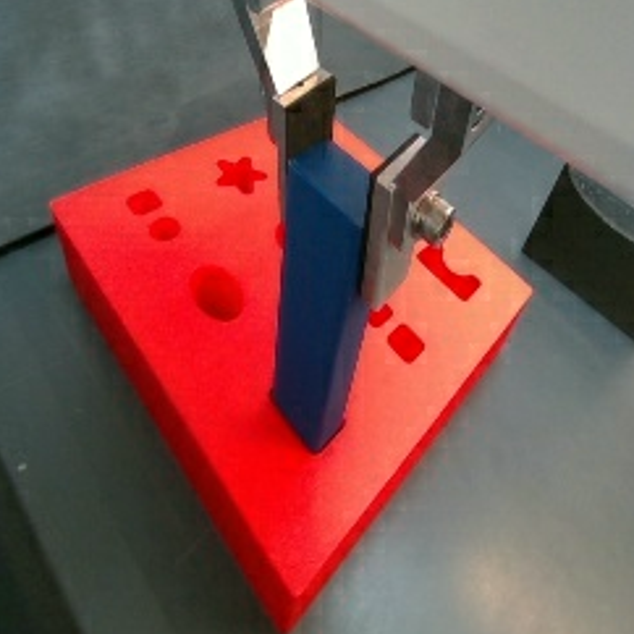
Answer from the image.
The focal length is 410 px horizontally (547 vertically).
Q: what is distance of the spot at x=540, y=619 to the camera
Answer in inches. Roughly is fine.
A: Around 9 in.
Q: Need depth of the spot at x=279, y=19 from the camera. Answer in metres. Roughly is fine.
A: Around 0.12 m.
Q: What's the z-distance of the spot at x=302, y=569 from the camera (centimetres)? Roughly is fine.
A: Around 16 cm.
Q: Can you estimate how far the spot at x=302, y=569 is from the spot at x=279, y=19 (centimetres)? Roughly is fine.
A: Around 15 cm.
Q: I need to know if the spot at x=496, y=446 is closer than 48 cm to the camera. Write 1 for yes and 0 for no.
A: 1
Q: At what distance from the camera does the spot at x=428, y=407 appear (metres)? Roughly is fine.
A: Around 0.22 m.
